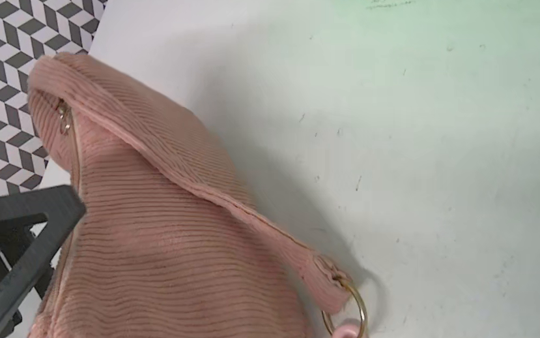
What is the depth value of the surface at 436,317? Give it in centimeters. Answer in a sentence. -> The range from the camera to the surface at 436,317 is 20.5 centimeters.
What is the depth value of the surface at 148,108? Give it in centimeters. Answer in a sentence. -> The range from the camera to the surface at 148,108 is 24.4 centimeters.
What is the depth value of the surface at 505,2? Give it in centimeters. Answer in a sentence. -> The range from the camera to the surface at 505,2 is 23.6 centimeters.
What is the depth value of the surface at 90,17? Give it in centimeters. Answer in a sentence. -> The range from the camera to the surface at 90,17 is 64.7 centimeters.
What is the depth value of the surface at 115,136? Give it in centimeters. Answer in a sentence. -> The range from the camera to the surface at 115,136 is 22.9 centimeters.
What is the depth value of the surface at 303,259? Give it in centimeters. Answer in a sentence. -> The range from the camera to the surface at 303,259 is 22.5 centimeters.
